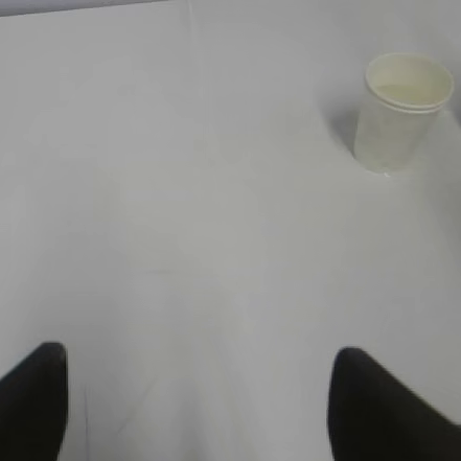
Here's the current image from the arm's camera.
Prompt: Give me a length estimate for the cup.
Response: Around 9.6 cm long.

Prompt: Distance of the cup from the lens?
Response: Roughly 38.4 cm from the viewpoint.

